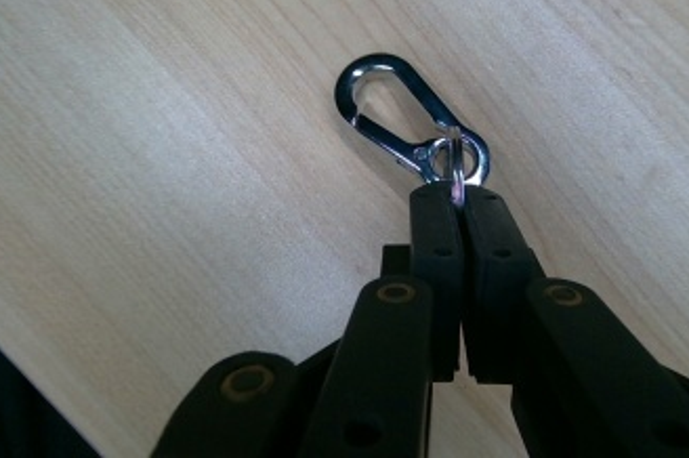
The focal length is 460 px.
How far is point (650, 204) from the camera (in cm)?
12.7
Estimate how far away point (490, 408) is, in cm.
13.0
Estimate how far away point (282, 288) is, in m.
0.13
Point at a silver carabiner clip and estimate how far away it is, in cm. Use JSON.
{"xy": [414, 154], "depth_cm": 11.2}
